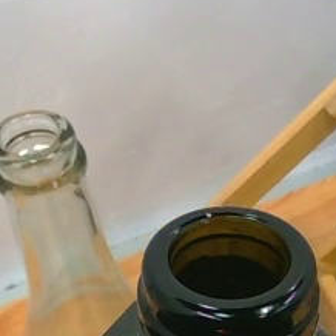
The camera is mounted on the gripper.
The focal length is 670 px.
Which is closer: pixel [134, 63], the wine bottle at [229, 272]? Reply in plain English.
The wine bottle at [229, 272] is closer.
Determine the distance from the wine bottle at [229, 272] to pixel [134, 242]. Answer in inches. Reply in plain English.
I'd say 19.0 inches.
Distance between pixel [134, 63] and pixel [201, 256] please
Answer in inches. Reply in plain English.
Looks like 15.3 inches.
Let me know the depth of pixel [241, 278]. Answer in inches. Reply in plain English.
Estimated at 4.4 inches.
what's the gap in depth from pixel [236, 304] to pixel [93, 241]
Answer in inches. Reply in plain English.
6.4 inches more distance.
